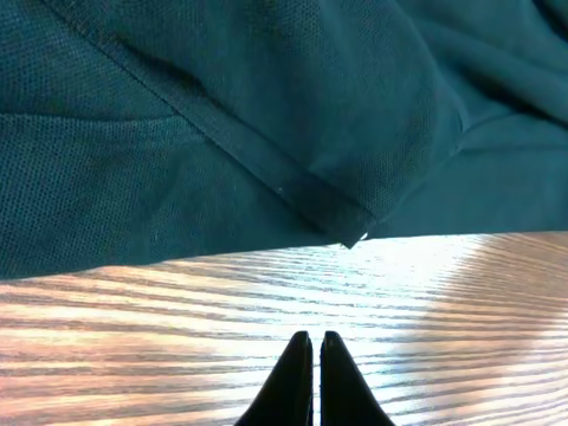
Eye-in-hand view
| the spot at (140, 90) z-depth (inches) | 4.5 |
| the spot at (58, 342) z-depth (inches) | 5.0 |
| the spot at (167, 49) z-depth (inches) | 4.3 |
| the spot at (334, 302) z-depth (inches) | 6.7 |
